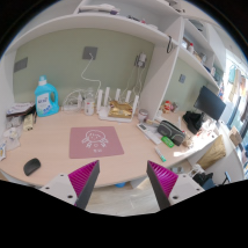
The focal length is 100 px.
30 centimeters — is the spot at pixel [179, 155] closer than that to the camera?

no

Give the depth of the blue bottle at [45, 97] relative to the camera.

Around 47.4 centimeters.

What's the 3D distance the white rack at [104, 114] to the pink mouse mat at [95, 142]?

Just about 22.9 centimeters.

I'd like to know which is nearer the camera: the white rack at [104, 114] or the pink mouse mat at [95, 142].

The pink mouse mat is the nearer one.

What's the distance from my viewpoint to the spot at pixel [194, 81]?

I'd say 96.5 centimeters.

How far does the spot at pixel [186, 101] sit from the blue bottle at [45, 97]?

The distance is about 148.8 centimeters.

